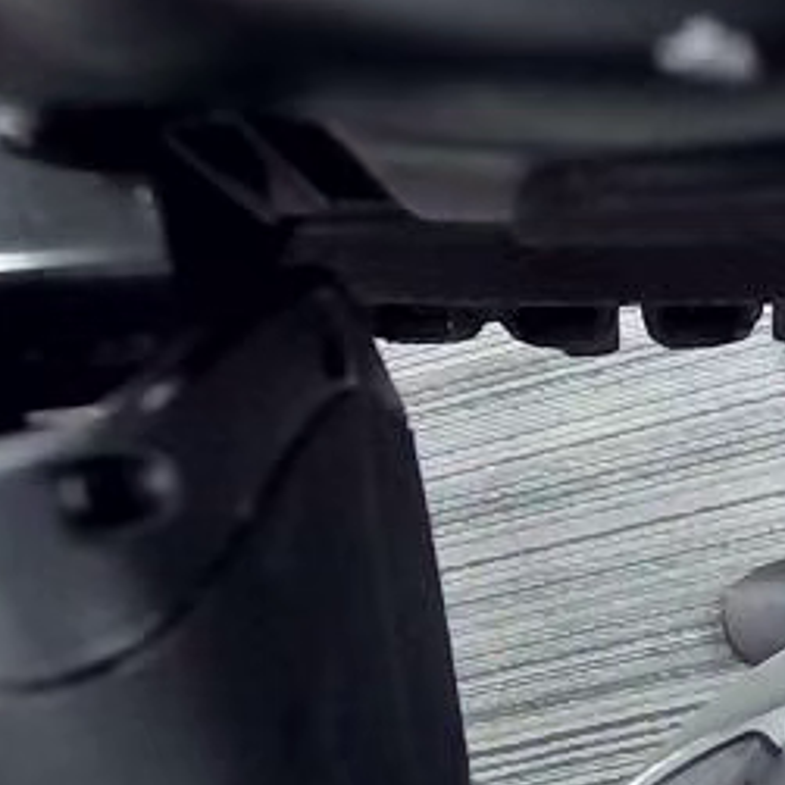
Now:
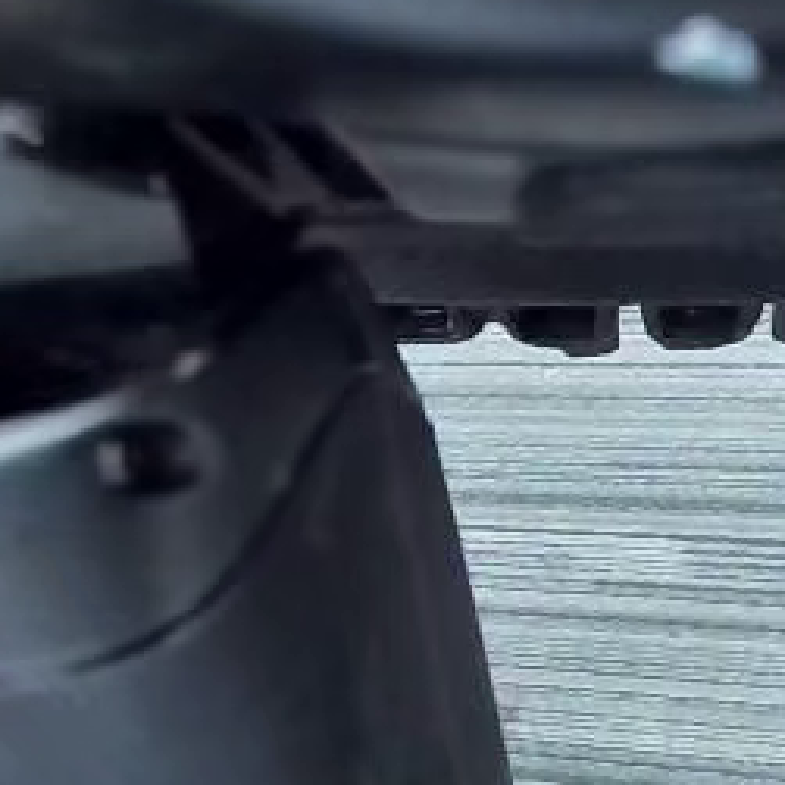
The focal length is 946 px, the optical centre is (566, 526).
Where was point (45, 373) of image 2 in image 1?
on the gripper
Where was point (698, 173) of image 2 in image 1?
on the gripper
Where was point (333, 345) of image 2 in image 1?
on the gripper
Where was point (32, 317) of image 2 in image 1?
on the gripper
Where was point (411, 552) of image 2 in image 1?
on the gripper
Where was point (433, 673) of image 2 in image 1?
on the gripper
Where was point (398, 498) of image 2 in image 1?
on the gripper
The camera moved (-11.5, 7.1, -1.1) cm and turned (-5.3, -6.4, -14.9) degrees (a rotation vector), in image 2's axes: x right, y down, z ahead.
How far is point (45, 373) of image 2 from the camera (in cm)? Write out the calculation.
Same point in image 1: it moves with the camera, so can't triangulate
Estimated depth: about 5.1 cm
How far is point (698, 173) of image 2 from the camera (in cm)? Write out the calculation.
Same point in image 1: it moves with the camera, so can't triangulate
Estimated depth: about 5.7 cm
